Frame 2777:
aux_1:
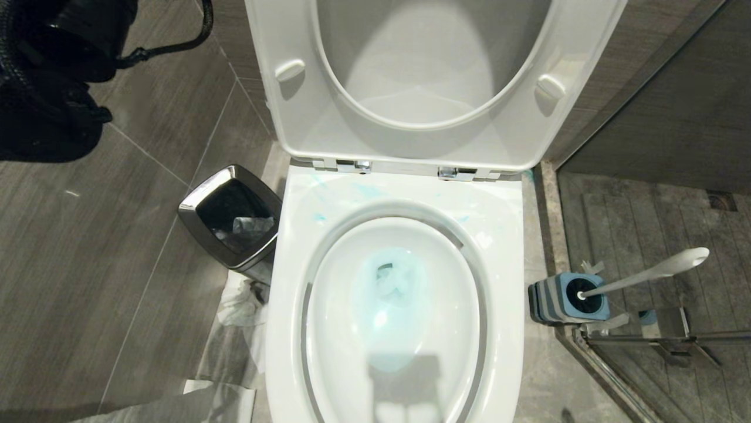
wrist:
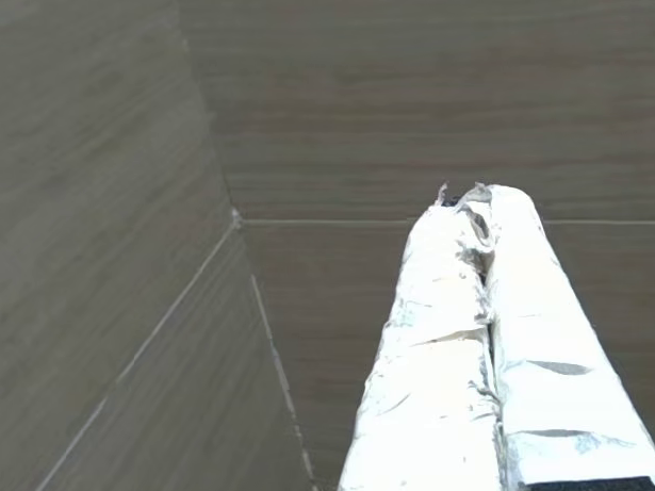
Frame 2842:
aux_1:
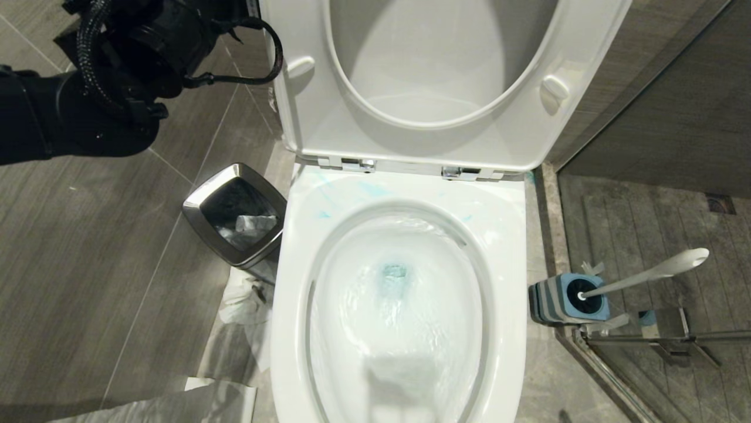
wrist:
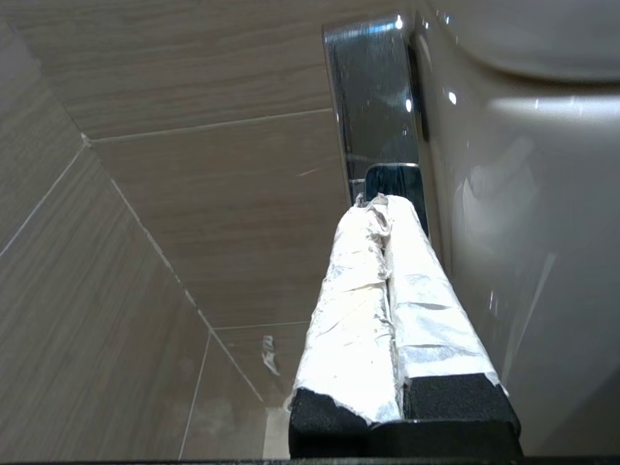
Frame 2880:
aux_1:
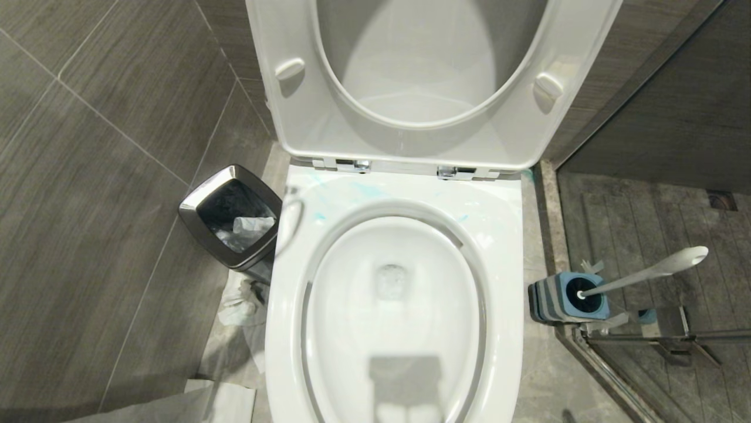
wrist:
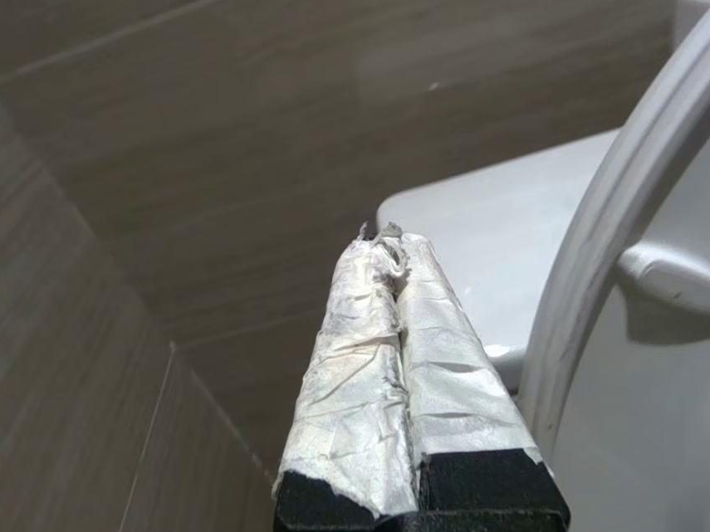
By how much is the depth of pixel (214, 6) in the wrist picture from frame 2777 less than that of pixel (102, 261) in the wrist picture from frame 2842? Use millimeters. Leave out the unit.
110
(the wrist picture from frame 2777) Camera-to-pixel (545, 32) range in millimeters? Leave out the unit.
349
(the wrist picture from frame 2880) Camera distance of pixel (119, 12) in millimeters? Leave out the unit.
413
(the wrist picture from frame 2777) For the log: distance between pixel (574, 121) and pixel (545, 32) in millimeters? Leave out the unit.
56
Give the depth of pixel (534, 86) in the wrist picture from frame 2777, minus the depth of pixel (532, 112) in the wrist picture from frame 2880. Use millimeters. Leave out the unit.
-115
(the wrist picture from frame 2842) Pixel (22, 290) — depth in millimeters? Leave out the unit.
431
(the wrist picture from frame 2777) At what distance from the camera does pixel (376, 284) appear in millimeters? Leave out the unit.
476
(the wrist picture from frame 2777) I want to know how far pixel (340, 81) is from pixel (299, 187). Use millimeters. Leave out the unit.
79
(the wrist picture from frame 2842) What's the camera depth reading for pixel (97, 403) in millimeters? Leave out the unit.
518
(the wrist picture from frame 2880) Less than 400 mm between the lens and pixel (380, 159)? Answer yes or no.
no
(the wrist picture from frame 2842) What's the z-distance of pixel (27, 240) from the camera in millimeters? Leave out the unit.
445
